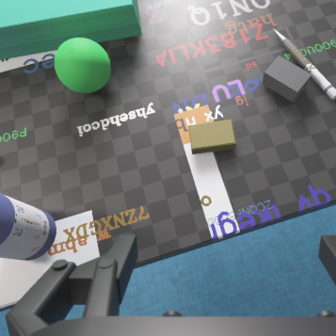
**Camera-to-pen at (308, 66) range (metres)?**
Roughly 0.354 meters.

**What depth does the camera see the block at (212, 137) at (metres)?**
It's about 0.335 meters away.

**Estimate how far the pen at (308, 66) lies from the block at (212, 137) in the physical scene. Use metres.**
It's about 0.146 meters.

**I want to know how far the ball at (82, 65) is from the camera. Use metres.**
Looks like 0.346 meters.

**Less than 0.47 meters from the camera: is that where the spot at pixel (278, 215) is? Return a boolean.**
true

